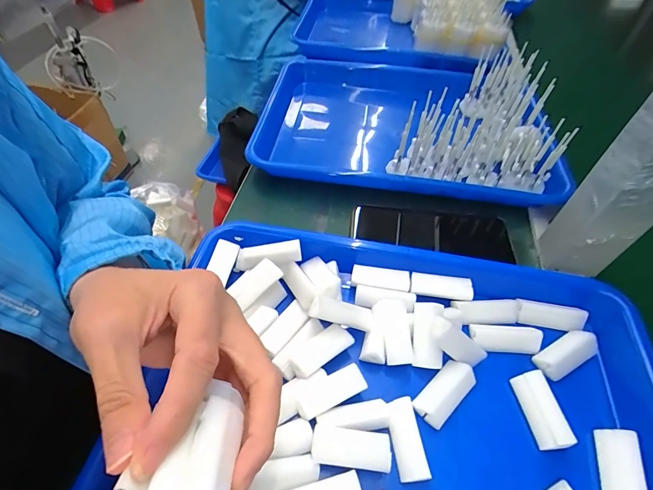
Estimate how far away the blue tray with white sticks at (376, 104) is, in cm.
43.2
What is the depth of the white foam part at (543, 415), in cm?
22.8
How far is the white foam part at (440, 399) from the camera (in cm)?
23.7
